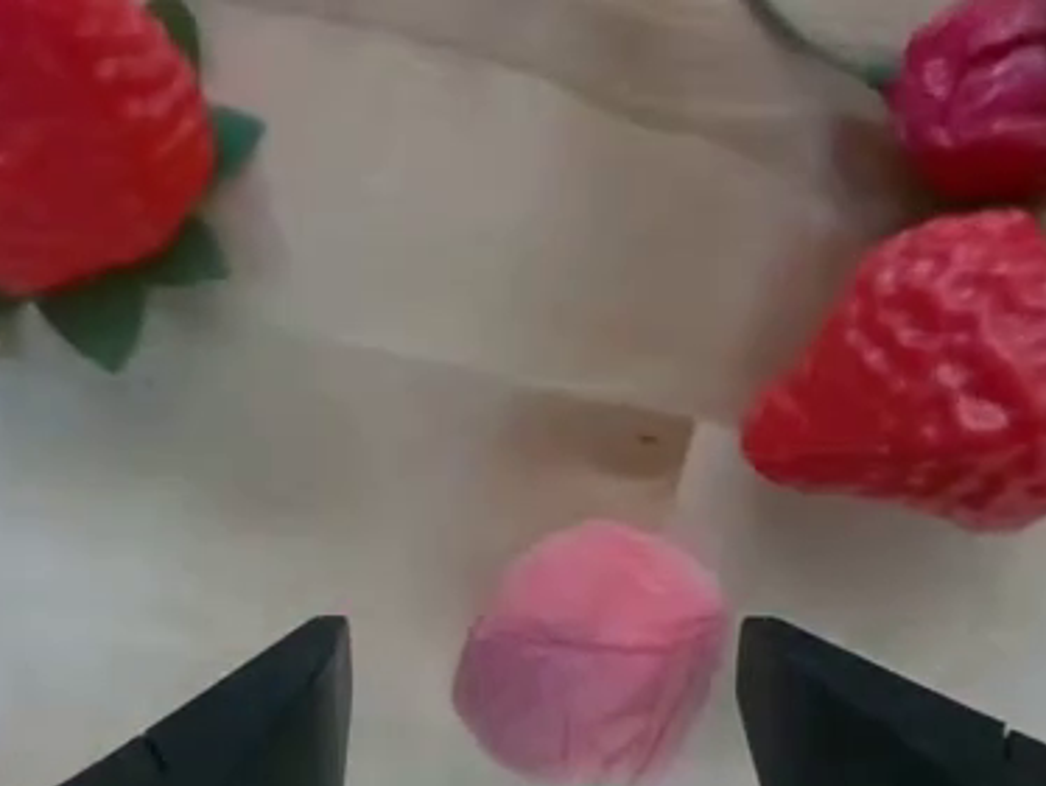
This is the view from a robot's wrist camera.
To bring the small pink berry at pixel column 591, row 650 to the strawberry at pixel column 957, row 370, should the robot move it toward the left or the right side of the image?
right
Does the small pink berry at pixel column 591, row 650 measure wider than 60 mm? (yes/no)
No.
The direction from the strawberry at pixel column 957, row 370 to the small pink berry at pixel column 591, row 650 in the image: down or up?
down
